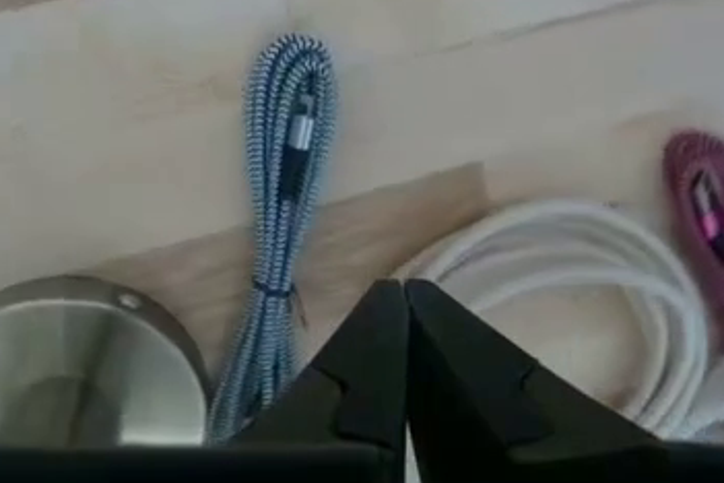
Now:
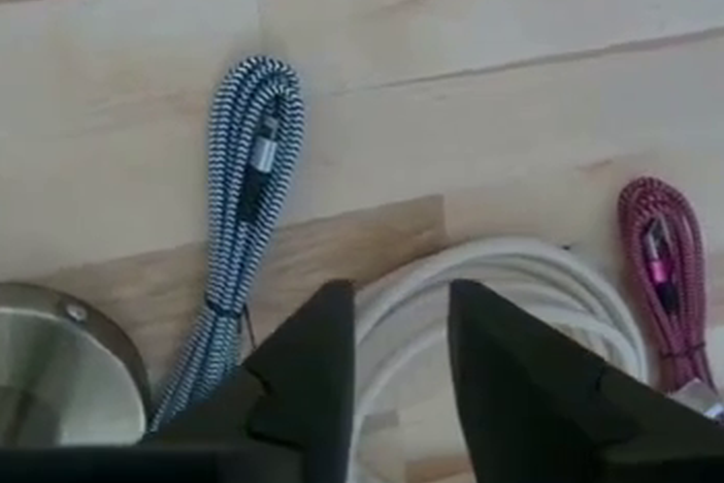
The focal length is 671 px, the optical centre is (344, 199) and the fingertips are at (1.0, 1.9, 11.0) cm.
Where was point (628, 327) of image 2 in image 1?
[683, 283]
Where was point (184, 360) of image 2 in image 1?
[237, 342]
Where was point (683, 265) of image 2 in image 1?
out of view
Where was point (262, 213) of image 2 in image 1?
[303, 191]
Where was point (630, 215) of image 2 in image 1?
[677, 169]
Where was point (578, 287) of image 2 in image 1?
[628, 245]
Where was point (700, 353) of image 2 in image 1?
out of view
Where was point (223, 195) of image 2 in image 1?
[264, 176]
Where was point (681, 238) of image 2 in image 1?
out of view
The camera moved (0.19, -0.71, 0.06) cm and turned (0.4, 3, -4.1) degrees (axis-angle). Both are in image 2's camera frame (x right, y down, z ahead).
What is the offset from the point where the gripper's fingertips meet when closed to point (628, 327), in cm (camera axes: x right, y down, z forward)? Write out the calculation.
In image 1: (683, 283)
Lens distortion: small
Corrected for the turn = (683, 283) rotated by (-0.4, -3, 4.1) degrees = (634, 308)
Disparity in y = 308 − 327 = -19 px
Pixels from centre = 308 − 199 = 109 px
Depth = (focal length × move down − pixels from centre × move ahead) ÷ disparity = (671 × (-0.71) − 109 × 0.06) ÷ (-19) = (-476.41 − 6.54) ÷ (-19) = -482.95 ÷ (-19) = 25.4 cm
Right of the camera = (x − centre x) × depth ÷ focal length = (628 − 344) × 25.4 ÷ 671 = 10.8 cm
Down from the camera = (y − centre y) × depth ÷ focal length = (327 − 199) × 25.4 ÷ 671 = 4.8 cm
From the fingertips = (right, down, depth) − fingertips = (10.8, 4.8, 25.4) − (1.0, 1.9, 11.0) = (9.8, 2.9, 14.4) cm
Between the fingers? no
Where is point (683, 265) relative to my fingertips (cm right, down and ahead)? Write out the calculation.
In image 1: out of view, so can't triangulate
Depth ≈ 26.3 cm
Right of the camera = (x − centre x) × depth ÷ focal length = (683 − 344) × 26.3 ÷ 671 = 13.3 cm
Down from the camera = (y − centre y) × depth ÷ focal length = (265 − 199) × 26.3 ÷ 671 = 2.6 cm
From the fingertips = (right, down, depth) − fingertips = (13.3, 2.6, 26.3) − (1.0, 1.9, 11.0) = (12.3, 0.7, 15.3) cm
Between the fingers? no
